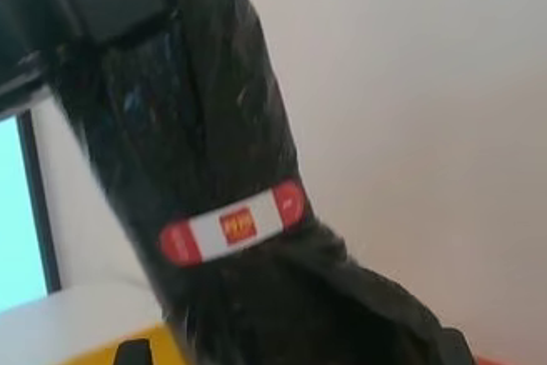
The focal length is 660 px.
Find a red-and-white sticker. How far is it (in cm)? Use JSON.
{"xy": [210, 235], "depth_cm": 15.8}
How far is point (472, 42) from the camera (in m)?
0.43
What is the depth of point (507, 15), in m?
0.41
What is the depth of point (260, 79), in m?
0.15
